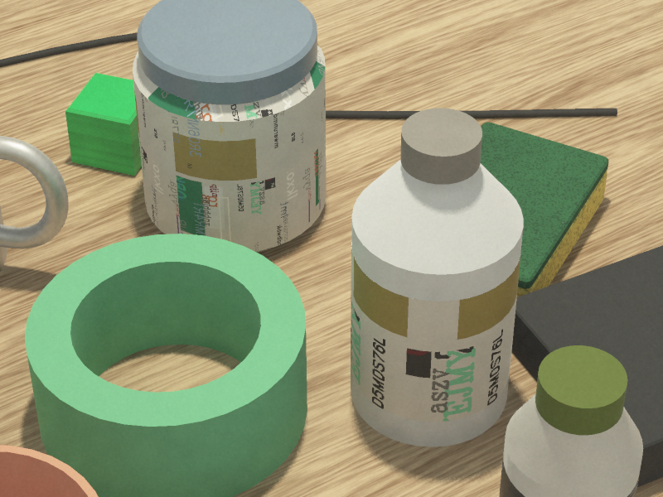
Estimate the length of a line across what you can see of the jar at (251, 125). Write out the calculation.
Real size ~ 8.4 cm
Edges: (138, 126), (325, 125)
Size in pixels = sqrt((325 - 138)**2 + (126 - 125)**2) = 187 px
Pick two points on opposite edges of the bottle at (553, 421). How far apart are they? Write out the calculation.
Real size ~ 4.2 cm
Edges: (510, 421), (632, 421)
Size in pixels = 632 - 510 = 122 px
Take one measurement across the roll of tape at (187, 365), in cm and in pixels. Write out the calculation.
Real size ~ 10.9 cm
Edges: (29, 365), (306, 365)
Size in pixels = 306 - 29 = 277 px
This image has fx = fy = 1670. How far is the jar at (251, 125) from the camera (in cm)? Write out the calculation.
Distance from the camera = focal length * real size / size in pixels = 1670 * 8.4 / 187 = 75.0 cm
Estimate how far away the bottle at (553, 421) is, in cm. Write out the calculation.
Distance from the camera = focal length * real size / size in pixels = 1670 * 4.2 / 122 = 57.5 cm
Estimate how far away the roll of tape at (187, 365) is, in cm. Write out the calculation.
Distance from the camera = focal length * real size / size in pixels = 1670 * 10.9 / 277 = 65.7 cm
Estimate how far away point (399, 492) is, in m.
0.662
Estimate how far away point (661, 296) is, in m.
0.713
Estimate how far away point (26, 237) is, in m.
0.742
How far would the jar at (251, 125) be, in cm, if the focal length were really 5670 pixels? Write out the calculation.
Distance from the camera = focal length * real size / size in pixels = 5670 * 8.4 / 187 = 254.7 cm
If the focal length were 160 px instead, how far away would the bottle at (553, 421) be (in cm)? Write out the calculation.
Distance from the camera = focal length * real size / size in pixels = 160 * 4.2 / 122 = 5.5 cm
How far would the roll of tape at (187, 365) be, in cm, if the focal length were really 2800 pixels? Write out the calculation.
Distance from the camera = focal length * real size / size in pixels = 2800 * 10.9 / 277 = 110.2 cm
